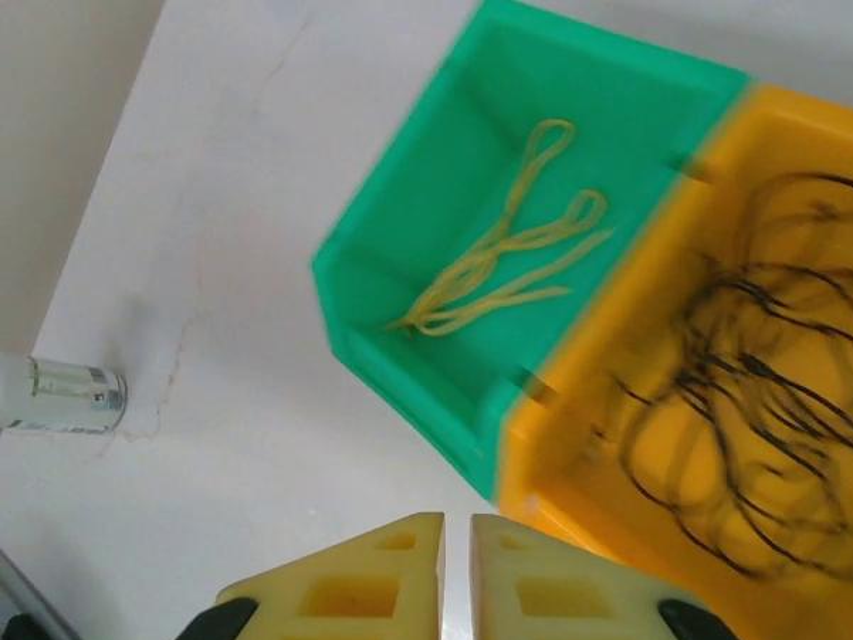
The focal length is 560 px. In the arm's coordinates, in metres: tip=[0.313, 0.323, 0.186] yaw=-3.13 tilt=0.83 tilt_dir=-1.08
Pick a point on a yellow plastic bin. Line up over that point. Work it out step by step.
Yellow plastic bin: pixel (815, 625)
Where the gripper would land: (630, 505)
Error right in the image ~ 0.061 m
Error up in the image ~ -0.037 m
Image right, in the arm's axes = (cos(yaw), sin(yaw)) = (cos(-3.13), sin(-3.13)) = (-1.000, -0.012)
Image up, in the arm's axes = (-sin(yaw), cos(yaw)) = (0.012, -1.000)
Move = error right * image right + error up * image up = 0.061 * (-1.000, -0.012) + (-0.037) * (0.012, -1.000) = (-0.061, 0.036) m
Target = tip + move = (0.313, 0.323) + (-0.061, 0.036) = (0.252, 0.359) m
Distance to move = sqrt((-0.061)**2 + 0.036**2) = 0.071 m
Lined up already (within 0.02 m)? 0.071 >= 0.02, so no
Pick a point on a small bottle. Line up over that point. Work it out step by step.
Small bottle: pixel (46, 396)
Where the gripper would land: (630, 505)
Error right in the image ~ -0.366 m
Error up in the image ~ 0.063 m
Image right, in the arm's axes = (cos(yaw), sin(yaw)) = (cos(-3.13), sin(-3.13)) = (-1.000, -0.012)
Image up, in the arm's axes = (-sin(yaw), cos(yaw)) = (0.012, -1.000)
Move = error right * image right + error up * image up = -0.366 * (-1.000, -0.012) + 0.063 * (0.012, -1.000) = (0.367, -0.059) m
Target = tip + move = (0.313, 0.323) + (0.367, -0.059) = (0.680, 0.264) m
Distance to move = sqrt(0.367**2 + (-0.059)**2) = 0.372 m
Lined up already (within 0.02 m)? 0.372 >= 0.02, so no
